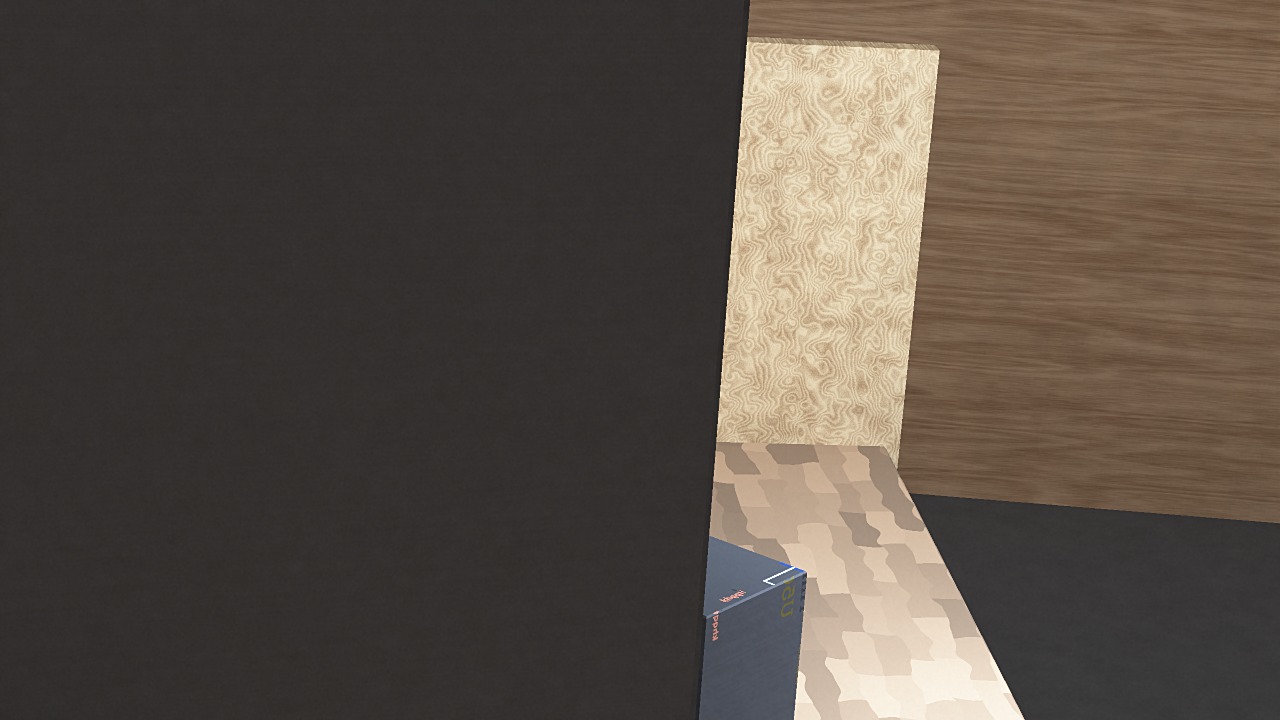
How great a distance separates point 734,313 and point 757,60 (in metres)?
0.190

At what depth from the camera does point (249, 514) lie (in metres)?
0.853

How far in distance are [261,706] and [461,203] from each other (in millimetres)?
192

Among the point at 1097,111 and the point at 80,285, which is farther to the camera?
the point at 1097,111

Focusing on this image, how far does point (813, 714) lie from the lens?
1465 millimetres

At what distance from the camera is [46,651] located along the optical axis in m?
0.847

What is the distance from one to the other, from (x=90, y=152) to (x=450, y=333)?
13.6 cm

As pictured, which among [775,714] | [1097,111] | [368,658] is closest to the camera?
[368,658]

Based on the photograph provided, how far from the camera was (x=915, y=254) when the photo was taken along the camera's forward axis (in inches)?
73.02

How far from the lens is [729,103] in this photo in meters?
0.858

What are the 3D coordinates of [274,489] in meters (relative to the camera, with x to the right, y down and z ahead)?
(-0.124, 0.044, 0.853)

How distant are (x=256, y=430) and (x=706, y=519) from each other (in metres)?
0.171

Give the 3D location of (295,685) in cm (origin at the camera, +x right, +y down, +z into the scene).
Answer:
(-12.1, 11.4, 87.9)

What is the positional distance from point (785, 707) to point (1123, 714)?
2.379 m

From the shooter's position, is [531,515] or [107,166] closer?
[107,166]

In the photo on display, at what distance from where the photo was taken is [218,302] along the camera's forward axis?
82.6 centimetres

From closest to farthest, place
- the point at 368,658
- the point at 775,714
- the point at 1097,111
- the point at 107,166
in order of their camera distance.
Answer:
the point at 107,166, the point at 368,658, the point at 775,714, the point at 1097,111

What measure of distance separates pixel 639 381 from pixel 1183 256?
10.636 feet

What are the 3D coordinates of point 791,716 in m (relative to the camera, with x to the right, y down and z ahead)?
(0.069, 0.162, 1.143)

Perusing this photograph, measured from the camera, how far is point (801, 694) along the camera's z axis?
1489 millimetres

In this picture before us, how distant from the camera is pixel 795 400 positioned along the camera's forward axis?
1.884 m

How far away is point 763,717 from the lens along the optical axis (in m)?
1.124

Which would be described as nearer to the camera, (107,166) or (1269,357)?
(107,166)
